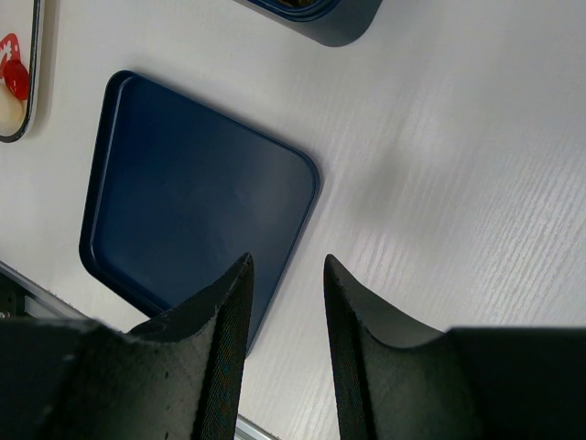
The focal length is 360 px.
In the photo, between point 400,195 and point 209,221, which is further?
point 209,221

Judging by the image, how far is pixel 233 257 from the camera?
27.0 cm

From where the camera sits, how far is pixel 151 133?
0.276m

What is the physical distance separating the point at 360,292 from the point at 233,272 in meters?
0.043

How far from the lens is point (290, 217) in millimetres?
243

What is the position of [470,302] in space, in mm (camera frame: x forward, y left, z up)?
(209, -103, -49)

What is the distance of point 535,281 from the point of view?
0.193 metres

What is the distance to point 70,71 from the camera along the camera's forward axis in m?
0.296

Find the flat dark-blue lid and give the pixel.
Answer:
(192, 203)

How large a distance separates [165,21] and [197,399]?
0.265 meters

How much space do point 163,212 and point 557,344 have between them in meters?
0.286

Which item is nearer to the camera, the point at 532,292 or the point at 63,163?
the point at 532,292

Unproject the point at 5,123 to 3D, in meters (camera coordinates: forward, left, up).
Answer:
(0.315, 0.257, 0.085)

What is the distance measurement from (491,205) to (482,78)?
6.7 centimetres

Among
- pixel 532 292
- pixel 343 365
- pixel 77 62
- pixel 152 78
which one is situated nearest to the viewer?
pixel 343 365

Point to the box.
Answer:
(330, 23)

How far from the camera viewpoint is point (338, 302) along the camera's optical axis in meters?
0.097

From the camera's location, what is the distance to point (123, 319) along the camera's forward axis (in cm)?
33.7

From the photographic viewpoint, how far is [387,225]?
21.9 cm
